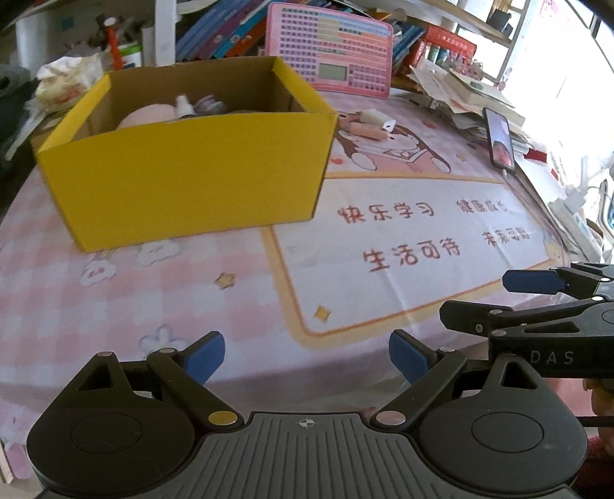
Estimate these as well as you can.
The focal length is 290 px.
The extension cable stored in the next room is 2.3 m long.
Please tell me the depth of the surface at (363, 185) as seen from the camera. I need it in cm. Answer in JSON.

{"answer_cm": 35.1}

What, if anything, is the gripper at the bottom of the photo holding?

The gripper is open and is not holding anything.

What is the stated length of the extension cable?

2.3 m

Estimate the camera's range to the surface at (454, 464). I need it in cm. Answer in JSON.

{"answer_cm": 4.1}

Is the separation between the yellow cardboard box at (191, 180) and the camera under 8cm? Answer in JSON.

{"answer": false}

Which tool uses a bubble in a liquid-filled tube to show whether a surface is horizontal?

A spirit level

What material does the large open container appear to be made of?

It appears to be made of cardboard.

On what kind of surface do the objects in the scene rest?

They rest on a table or desk with a pink and white patterned covering.

